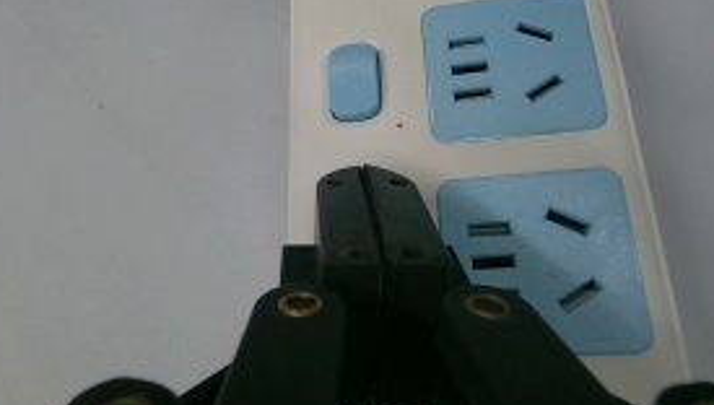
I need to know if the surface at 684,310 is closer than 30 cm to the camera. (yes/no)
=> yes
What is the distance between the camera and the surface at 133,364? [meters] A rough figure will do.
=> Roughly 0.14 m.
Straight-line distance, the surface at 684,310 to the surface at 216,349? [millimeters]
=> Straight line: 107 mm.
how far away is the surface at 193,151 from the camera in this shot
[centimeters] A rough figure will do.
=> Looks like 16 cm.
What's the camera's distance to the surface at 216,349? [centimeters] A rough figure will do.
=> Maybe 14 cm.
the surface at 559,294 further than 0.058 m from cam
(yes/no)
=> yes
